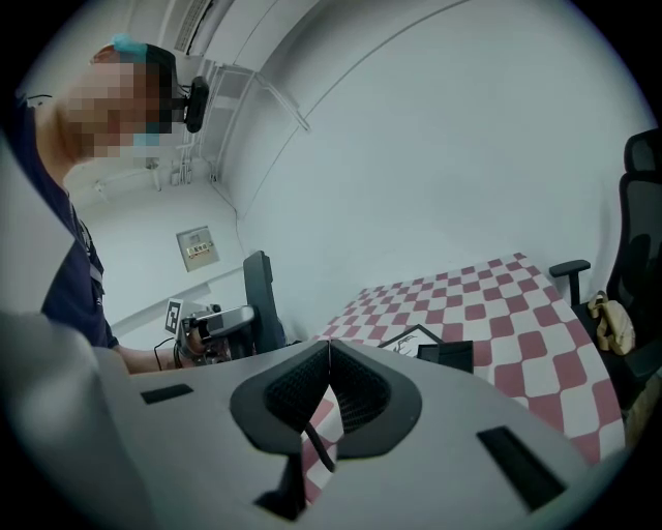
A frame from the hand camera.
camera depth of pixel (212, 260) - 6 ft
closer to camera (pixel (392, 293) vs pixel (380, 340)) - pixel (380, 340)
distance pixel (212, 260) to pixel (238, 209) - 3 ft
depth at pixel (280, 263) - 6 ft
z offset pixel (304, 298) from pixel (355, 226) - 2 ft
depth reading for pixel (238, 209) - 7 ft
